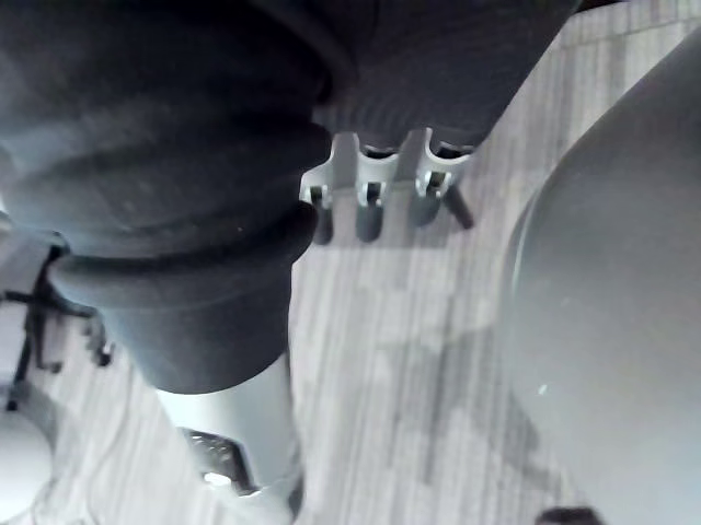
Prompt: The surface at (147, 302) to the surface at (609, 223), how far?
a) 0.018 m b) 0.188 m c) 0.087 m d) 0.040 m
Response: b) 0.188 m

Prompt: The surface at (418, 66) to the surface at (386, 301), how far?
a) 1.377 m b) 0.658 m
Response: b) 0.658 m

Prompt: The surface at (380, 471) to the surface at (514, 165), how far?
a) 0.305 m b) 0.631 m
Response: b) 0.631 m

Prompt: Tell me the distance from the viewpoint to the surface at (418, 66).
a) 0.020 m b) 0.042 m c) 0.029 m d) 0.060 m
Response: d) 0.060 m

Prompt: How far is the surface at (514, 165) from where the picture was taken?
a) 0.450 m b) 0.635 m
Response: b) 0.635 m

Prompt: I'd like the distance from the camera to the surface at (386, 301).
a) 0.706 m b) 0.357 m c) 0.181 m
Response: a) 0.706 m

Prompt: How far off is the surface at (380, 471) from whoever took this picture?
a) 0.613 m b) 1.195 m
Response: a) 0.613 m

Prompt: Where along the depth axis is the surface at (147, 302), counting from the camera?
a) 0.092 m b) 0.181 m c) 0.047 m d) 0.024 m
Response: c) 0.047 m

